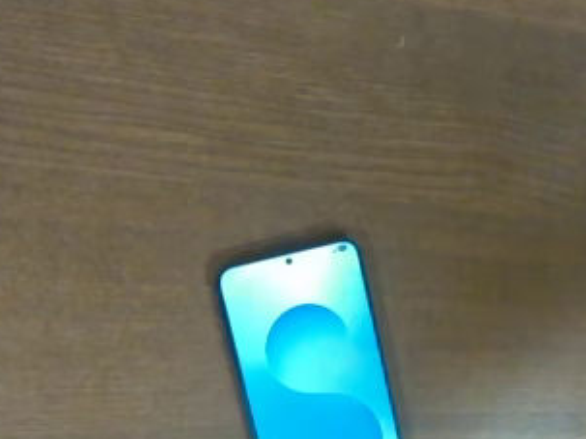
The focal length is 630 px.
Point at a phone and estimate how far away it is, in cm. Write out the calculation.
Pixel: (300, 320)
Edges: (249, 416), (387, 385)
Size in the image = √((387 − 249)² + (416 − 385)²) = 141 px
True size ≈ 7.3 cm
Distance = focal length × true size ÷ size in the image = 630 × 7.3 ÷ 141 = 32.6 cm
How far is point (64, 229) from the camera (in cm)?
29.7
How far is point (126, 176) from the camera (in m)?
0.30
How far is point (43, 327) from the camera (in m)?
0.30
